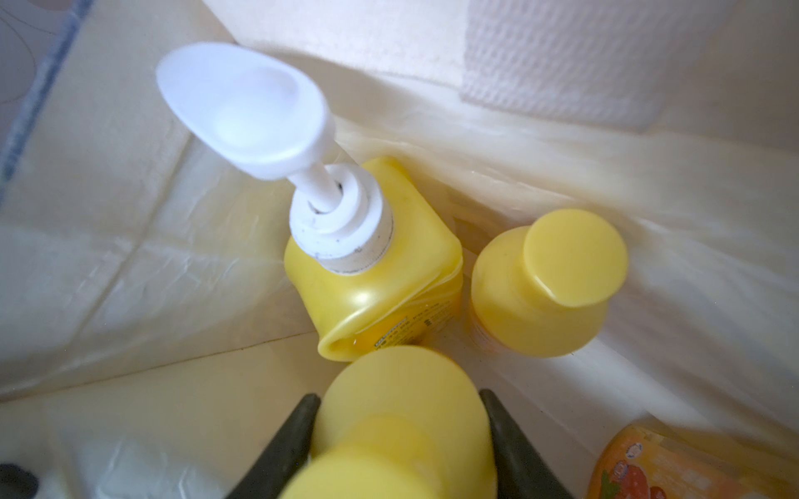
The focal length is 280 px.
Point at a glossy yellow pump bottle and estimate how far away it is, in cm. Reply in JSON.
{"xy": [550, 271], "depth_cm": 8.0}
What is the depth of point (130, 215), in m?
0.082
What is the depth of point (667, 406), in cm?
21.8
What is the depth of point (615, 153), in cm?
6.2
